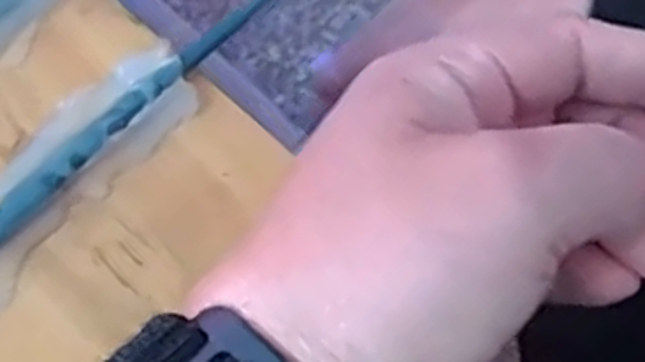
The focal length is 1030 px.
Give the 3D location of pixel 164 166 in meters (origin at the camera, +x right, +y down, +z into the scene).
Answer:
(-0.042, -0.004, 0.269)

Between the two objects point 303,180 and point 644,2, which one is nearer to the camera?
point 303,180

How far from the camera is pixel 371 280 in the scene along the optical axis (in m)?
0.186

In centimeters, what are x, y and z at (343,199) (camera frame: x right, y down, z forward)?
(0.4, 0.3, 19.5)

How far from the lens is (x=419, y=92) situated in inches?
8.50

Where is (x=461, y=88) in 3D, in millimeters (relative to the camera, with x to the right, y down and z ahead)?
(28, -19, 221)

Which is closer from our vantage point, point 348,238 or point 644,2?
point 348,238

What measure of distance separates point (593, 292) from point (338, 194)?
0.266ft

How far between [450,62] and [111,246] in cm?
9.7

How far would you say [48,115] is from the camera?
0.889 ft

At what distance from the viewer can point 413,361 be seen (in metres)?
0.189

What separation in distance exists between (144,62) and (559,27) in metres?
0.106

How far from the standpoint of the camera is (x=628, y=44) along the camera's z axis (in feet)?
0.790

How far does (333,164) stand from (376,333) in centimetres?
3.5

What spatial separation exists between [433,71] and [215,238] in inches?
3.04

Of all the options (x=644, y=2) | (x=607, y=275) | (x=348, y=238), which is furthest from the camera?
(x=644, y=2)

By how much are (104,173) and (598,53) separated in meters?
0.123

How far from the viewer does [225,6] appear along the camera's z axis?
1104 millimetres

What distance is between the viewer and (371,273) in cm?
18.6

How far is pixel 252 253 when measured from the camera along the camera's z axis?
20.1cm

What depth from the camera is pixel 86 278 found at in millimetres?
254

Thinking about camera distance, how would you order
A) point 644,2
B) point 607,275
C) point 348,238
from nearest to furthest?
point 348,238 → point 607,275 → point 644,2
